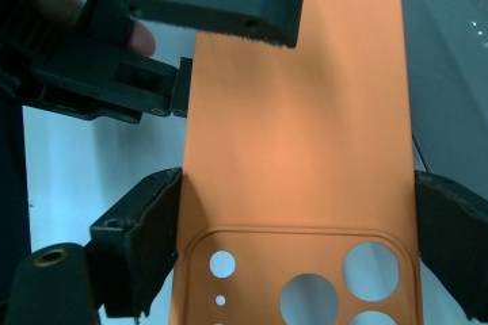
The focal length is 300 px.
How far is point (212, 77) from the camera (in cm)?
9.3
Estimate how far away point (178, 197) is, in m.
0.09
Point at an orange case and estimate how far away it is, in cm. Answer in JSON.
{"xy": [298, 182], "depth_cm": 8.9}
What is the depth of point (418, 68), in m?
0.17
